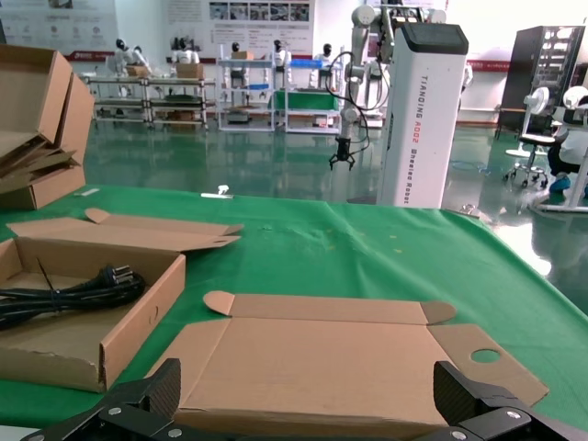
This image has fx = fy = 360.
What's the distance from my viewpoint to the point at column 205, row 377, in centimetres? about 31.9 cm
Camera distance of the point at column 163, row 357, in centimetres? about 35.2 cm
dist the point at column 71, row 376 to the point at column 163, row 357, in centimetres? about 7.9 cm
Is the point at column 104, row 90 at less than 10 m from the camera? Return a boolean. true
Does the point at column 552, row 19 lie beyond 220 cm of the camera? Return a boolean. true
